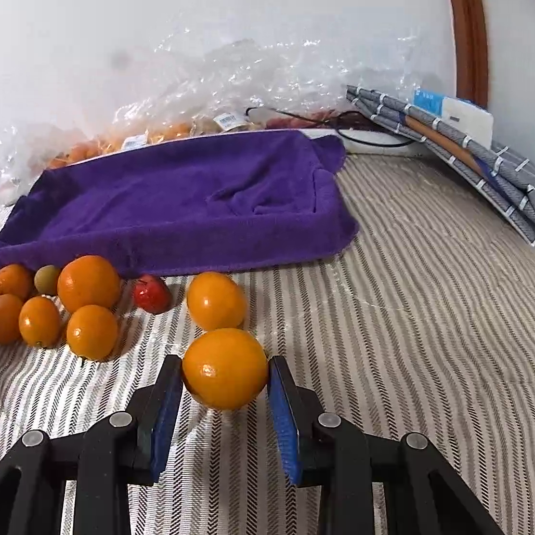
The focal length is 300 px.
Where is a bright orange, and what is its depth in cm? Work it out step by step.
Position in the image: (225, 363)
Edges: (183, 368), (267, 368)
Size in the image = 267 − 183 = 84 px
Real size ≈ 3.2 cm
Distance = focal length × real size ÷ size in the image = 300 × 3.2 ÷ 84 = 11.4 cm
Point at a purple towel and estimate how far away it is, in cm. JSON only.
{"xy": [244, 200], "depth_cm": 25.4}
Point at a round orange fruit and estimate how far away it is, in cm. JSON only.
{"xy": [92, 326], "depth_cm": 15.4}
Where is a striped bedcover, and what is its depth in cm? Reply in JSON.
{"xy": [445, 329], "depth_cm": 14.0}
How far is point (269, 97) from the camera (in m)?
0.362
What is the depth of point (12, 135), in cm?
31.2
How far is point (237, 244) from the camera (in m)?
0.186
